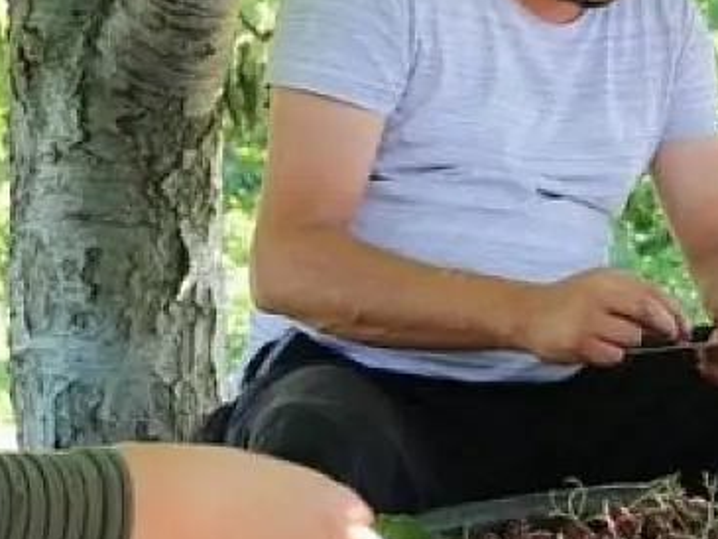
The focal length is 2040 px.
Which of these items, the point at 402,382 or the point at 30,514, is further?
the point at 402,382

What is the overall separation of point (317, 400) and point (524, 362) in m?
0.50

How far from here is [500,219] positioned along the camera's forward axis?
307 centimetres

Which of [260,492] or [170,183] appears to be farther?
[170,183]

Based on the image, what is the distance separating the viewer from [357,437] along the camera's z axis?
2.57 m

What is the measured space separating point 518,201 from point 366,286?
38cm

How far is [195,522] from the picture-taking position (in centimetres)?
156

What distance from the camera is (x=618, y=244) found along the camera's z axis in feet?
36.9

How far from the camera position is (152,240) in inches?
128

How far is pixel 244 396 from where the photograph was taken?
2.85m

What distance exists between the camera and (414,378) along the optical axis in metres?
2.93

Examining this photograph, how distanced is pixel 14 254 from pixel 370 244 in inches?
26.5

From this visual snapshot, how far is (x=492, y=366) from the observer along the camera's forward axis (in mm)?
3022

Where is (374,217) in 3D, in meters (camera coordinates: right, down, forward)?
(0.02, -0.08, 3.05)

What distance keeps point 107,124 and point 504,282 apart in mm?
741

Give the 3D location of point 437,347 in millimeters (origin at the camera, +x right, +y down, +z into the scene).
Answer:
(109, 107, 2828)

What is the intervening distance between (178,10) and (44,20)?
27cm

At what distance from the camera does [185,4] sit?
9.98 ft

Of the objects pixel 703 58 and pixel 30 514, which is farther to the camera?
pixel 703 58

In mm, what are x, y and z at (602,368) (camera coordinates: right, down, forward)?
(354, 146, 2968)

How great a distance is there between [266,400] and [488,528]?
395 mm
